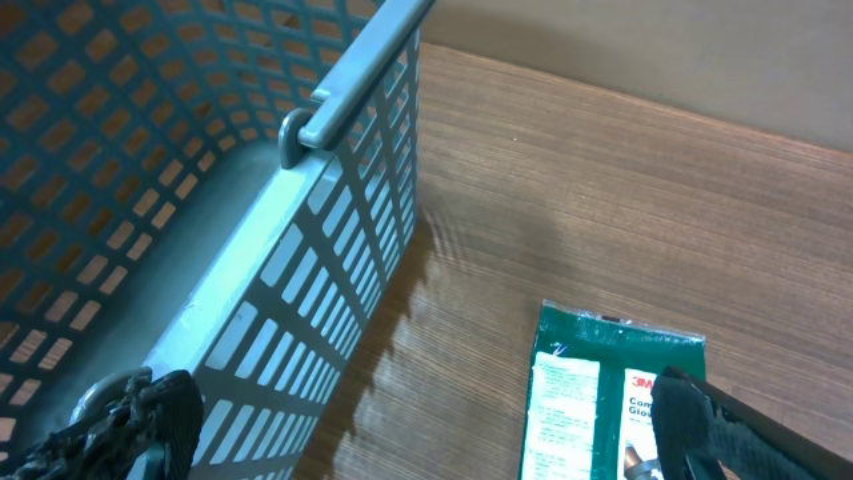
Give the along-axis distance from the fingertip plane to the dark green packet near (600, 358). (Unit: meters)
Estimated 0.214 meters.
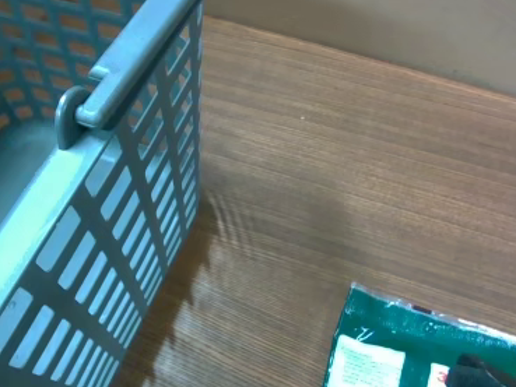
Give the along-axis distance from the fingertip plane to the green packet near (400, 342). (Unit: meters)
Estimated 0.210 meters.
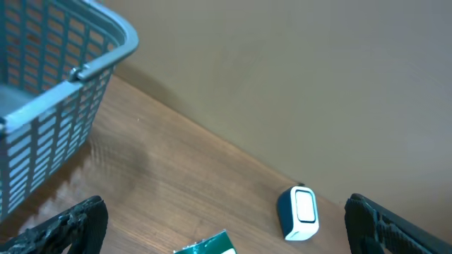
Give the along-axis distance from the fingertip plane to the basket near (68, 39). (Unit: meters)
Estimated 0.350 meters.
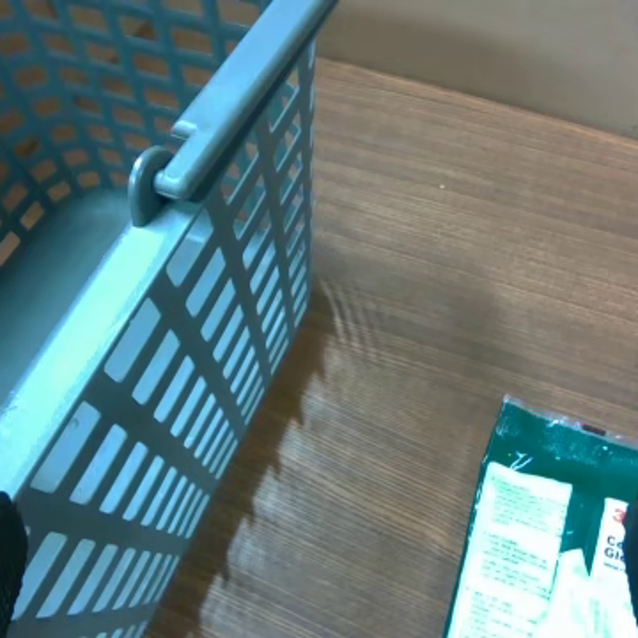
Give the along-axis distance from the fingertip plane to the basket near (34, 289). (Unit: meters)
Estimated 0.332 meters.
